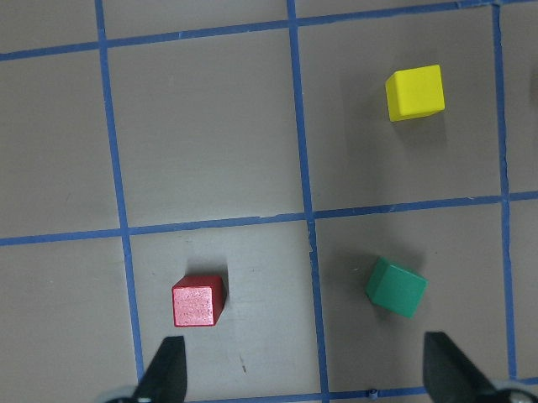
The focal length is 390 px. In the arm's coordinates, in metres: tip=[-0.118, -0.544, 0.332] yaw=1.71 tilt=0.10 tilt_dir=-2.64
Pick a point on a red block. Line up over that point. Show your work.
Red block: pixel (198, 294)
Going straight down, the gripper lands at: (292, 242)
Error right in the picture ≈ -0.110 m
Error up in the picture ≈ -0.053 m
Picture right, in the arm's axes = (cos(yaw), sin(yaw)) = (cos(1.71), sin(1.71)) = (-0.139, 0.990)
Picture up, in the arm's axes = (-sin(yaw), cos(yaw)) = (-0.990, -0.139)
Move = error right · picture right + error up · picture up = -0.110 · (-0.139, 0.990) + (-0.053) · (-0.990, -0.139) = (0.068, -0.102) m
New position = tip + move = (-0.118, -0.544) + (0.068, -0.102) = (-0.050, -0.646) m
Length of the move = √(0.068² + (-0.102)²) = 0.123 m
Lined up before the move (within 0.02 m)? 0.123 ≥ 0.02, so no
